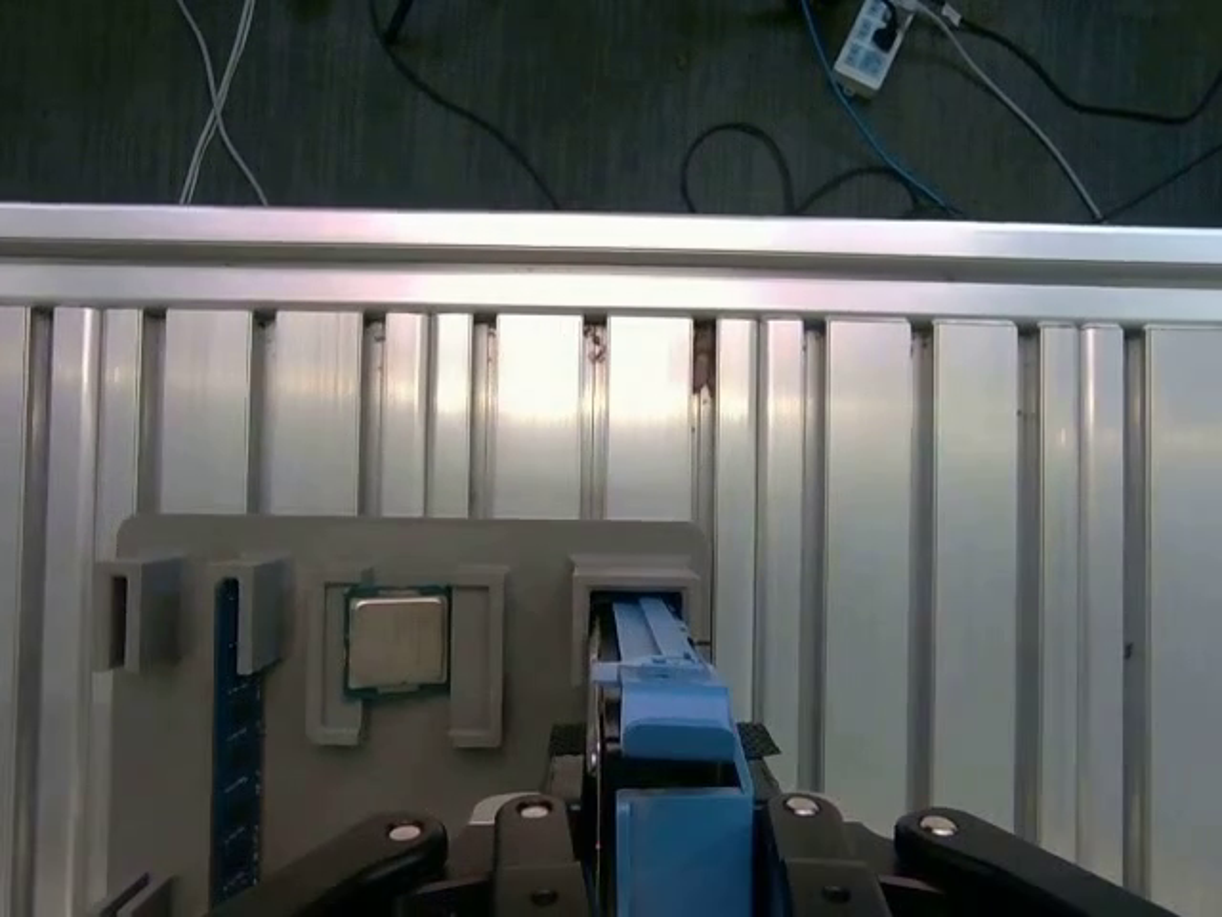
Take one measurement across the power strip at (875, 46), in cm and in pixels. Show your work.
True size ≈ 7.3 cm
Edges: (850, 34), (895, 55)
Apparent size = √((895 − 850)² + (55 − 34)²) = 50 px
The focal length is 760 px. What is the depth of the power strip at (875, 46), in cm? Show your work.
Distance from the camera = focal length × true size ÷ apparent size = 760 × 7.3 ÷ 50 = 111.0 cm
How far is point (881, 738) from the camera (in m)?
0.27
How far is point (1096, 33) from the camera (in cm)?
114.7
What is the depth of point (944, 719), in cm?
27.5
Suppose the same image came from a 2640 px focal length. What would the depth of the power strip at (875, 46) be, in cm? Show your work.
Distance from the camera = focal length × true size ÷ apparent size = 2640 × 7.3 ÷ 50 = 385.4 cm
